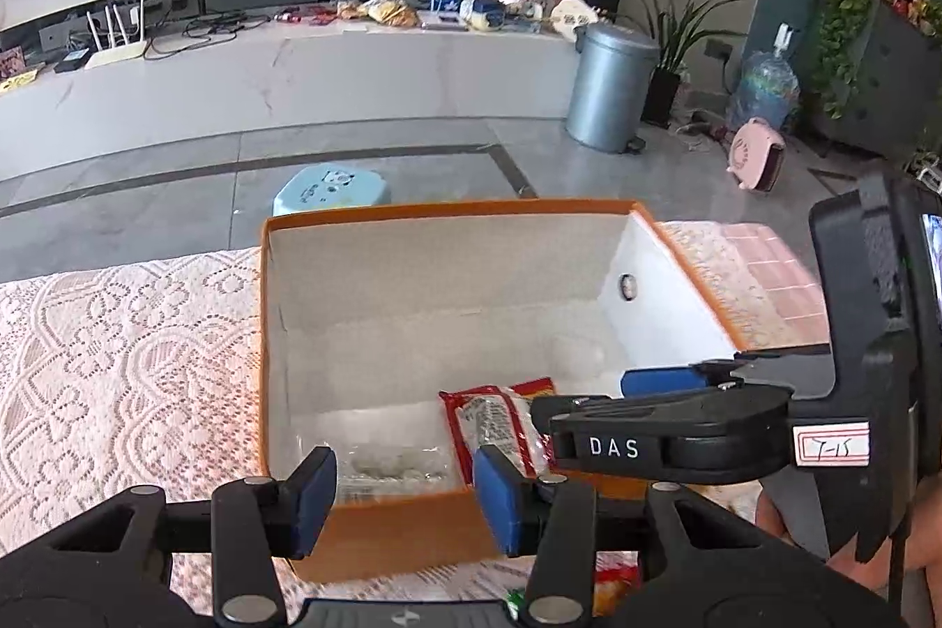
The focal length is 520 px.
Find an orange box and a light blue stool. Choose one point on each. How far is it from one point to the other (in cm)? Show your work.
Orange box: pixel (388, 307), depth ≈ 41.4 cm
Light blue stool: pixel (318, 188), depth ≈ 103.0 cm
Offset across the image ≈ 32.1 cm
Depth offset = 103.0 - 41.4 = 61.6 cm
Straight-line distance = √(offset across the image² + depth offset²) = √(32.1² + 61.6²) = 69.5 cm
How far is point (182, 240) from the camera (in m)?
1.159
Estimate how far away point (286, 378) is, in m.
0.380
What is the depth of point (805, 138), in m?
1.922
